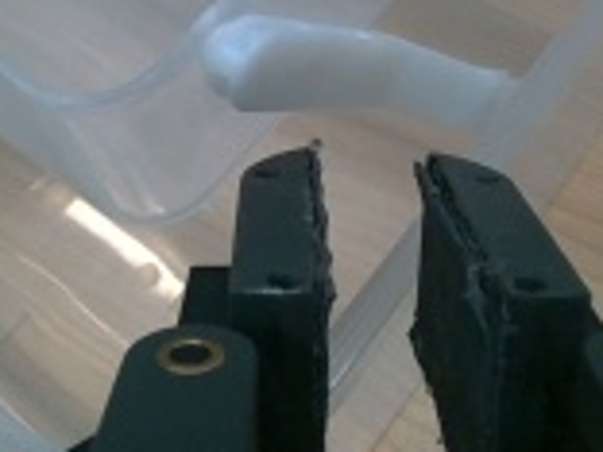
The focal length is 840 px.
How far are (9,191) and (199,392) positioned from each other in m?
0.19

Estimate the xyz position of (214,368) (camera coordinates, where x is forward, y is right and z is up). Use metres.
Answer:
(0.070, -0.007, -0.012)

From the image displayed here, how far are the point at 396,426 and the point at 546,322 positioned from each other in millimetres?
131

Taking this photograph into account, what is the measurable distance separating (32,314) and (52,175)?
0.04 m

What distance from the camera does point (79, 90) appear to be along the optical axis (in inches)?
10.12

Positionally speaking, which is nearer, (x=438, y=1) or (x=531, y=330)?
(x=531, y=330)

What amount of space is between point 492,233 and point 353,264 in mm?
134

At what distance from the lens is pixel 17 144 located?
0.25 m

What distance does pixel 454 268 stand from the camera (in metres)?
0.09

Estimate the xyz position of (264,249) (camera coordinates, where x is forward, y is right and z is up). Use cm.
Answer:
(8.4, -0.4, -0.2)

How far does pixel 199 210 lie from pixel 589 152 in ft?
0.36

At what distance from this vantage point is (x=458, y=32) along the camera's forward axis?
10.08 inches

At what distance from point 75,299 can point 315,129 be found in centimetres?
8.2

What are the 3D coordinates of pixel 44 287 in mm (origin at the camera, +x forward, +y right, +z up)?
(225, -69, -16)

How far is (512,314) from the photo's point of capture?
0.07 metres

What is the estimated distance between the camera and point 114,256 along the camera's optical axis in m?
0.23

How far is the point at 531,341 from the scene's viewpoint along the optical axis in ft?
0.25

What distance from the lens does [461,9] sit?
26.0 centimetres

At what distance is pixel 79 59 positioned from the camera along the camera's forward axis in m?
0.26
